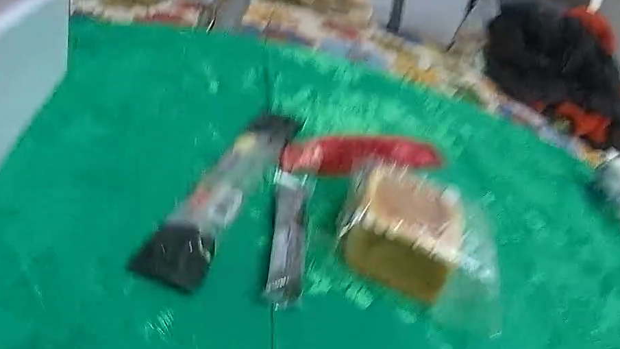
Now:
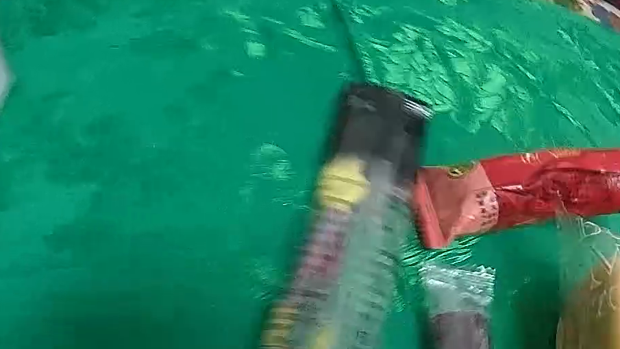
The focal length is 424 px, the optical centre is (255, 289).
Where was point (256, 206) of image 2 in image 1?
[198, 152]
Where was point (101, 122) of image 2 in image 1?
[121, 107]
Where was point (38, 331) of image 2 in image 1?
[78, 180]
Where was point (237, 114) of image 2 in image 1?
[196, 117]
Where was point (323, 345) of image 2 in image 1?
[220, 190]
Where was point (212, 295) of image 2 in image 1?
[171, 178]
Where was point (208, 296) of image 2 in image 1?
[169, 179]
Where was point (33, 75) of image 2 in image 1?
[77, 76]
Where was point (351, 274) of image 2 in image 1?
[238, 173]
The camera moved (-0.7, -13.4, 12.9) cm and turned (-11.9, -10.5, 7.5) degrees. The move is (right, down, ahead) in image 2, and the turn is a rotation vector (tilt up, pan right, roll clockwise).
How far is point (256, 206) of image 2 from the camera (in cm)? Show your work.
In image 1: (198, 152)
Lens distortion: small
With the camera's turn undone = (198, 152) rotated by (11.9, 10.5, -7.5) degrees = (250, 53)
Shift in y = 53 - 206 = -153 px
Pixels from centre = 53 - 289 = -236 px
Depth = (focal length · move down - pixels from centre · move ahead) / shift = (424 · (-13.4) - (-236) · 12.9) / (-153) = (-5681.6 - (-3044.4)) / (-153) = -2637.2 / (-153) = 17.2 cm
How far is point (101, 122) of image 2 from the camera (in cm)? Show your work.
In image 1: (121, 107)
Lens distortion: too large to triangulate
Depth by eye ≈ 19.1 cm
